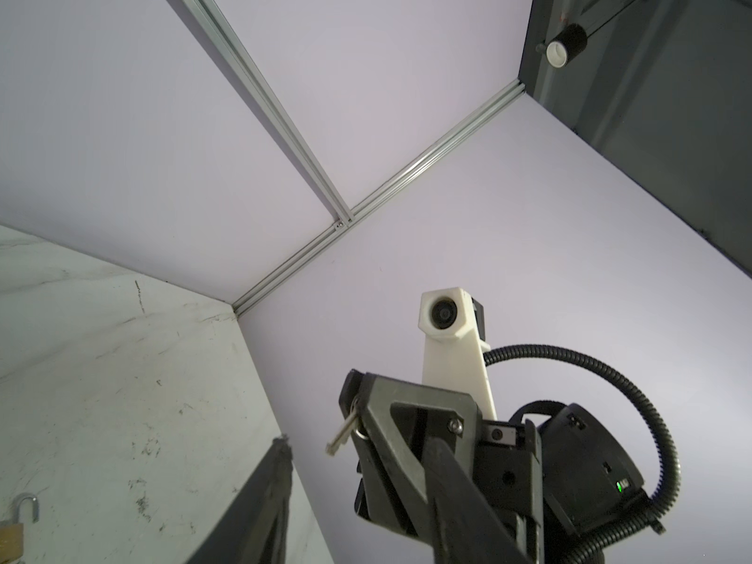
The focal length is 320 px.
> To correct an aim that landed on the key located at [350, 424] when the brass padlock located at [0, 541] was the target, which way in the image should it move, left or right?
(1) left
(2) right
(1)
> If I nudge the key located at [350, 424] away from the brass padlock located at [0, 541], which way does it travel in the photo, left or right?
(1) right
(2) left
(1)
